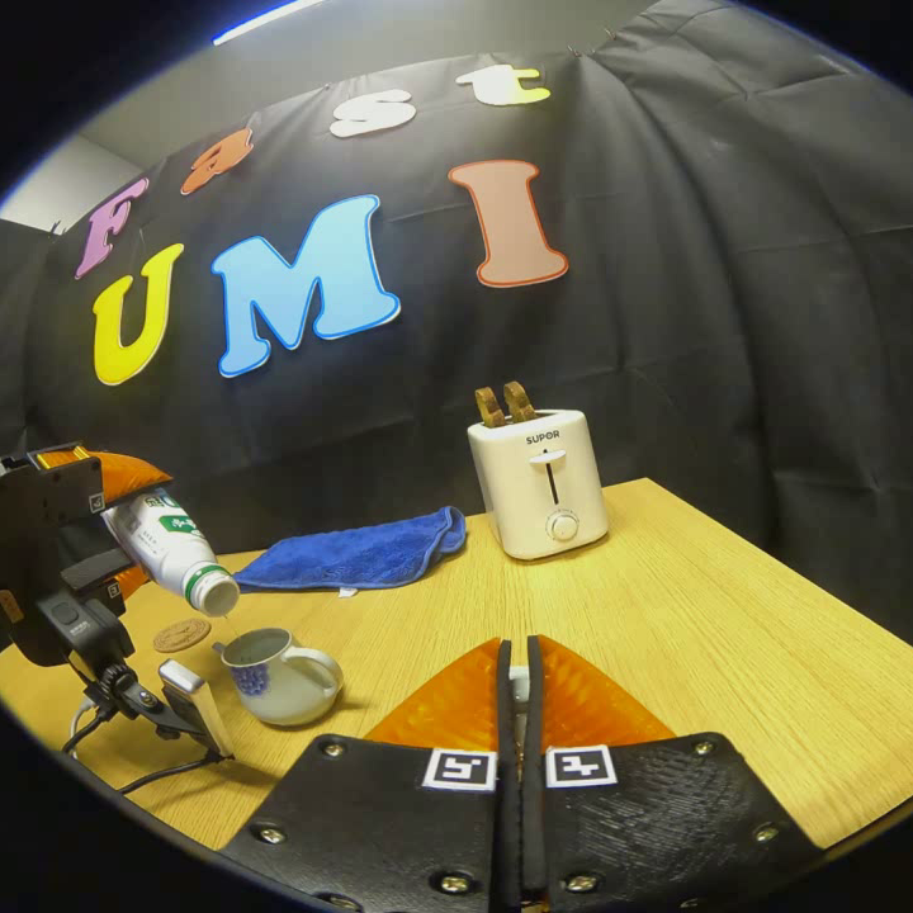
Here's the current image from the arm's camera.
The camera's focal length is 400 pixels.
Input: To make 'the white toaster is ___ the camera than the bottle near x=164, y=547' true, which would you put in the blank, farther from or closer to?
A. farther from B. closer to
Output: A
Input: Were the wrist camera rolled upside down about its lens axis, would the white toaster show up to the right or left of the bottle near x=164, y=547?
A. right B. left
Output: B
Input: In standard pixel coordinates, does the bottle near x=164, y=547 have a smaller x-coordinate than the white toaster?
A. no B. yes
Output: B
Input: Suppose a sound pulse were emitted from the camera. Which would it hit later, the white toaster or the bottle near x=164, y=547?
A. the white toaster B. the bottle
Output: A
